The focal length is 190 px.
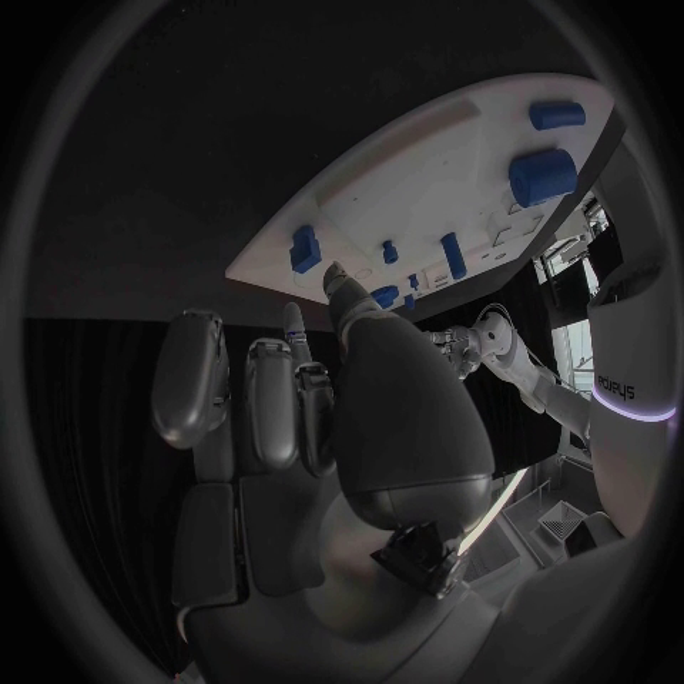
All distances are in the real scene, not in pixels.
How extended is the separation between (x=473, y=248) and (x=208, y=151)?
0.324 metres

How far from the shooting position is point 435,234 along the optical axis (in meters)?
0.161

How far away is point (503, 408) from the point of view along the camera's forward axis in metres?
1.089

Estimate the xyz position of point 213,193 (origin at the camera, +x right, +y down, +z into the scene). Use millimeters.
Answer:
(-79, -75, 92)

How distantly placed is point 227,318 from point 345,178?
24.4 cm

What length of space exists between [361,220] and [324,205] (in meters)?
0.032

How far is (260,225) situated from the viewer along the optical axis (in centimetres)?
13.3

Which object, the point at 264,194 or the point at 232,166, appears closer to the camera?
the point at 232,166

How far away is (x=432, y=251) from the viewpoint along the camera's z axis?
19.2 cm

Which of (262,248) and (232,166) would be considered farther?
(262,248)

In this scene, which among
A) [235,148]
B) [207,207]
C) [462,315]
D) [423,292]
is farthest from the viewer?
[462,315]

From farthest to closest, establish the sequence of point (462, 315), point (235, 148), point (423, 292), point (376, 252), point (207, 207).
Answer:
point (462, 315) → point (423, 292) → point (376, 252) → point (207, 207) → point (235, 148)

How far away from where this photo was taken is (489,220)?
0.543 ft

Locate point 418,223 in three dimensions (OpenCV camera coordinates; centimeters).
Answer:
(6.8, -8.0, 14.1)

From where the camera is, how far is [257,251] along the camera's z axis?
0.490ft

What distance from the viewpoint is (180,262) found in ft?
0.428

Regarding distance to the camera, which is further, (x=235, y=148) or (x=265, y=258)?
(x=265, y=258)

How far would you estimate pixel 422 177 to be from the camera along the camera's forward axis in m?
0.098

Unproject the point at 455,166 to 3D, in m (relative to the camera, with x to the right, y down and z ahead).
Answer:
(0.075, -0.090, 0.089)

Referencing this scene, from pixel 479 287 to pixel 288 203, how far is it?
0.608m

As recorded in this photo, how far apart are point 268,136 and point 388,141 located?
2.62 inches

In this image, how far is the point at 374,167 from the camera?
0.296 ft

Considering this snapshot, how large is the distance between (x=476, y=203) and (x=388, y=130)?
12.6cm
